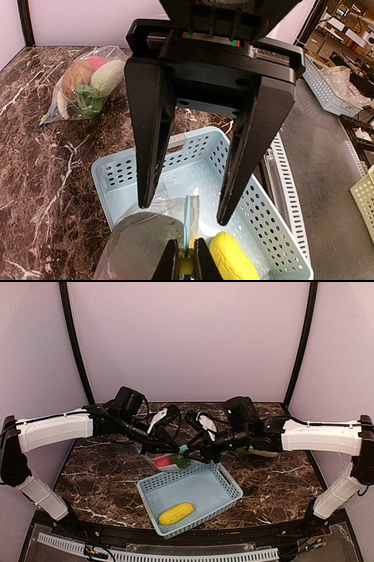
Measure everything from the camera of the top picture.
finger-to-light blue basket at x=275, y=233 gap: 23cm
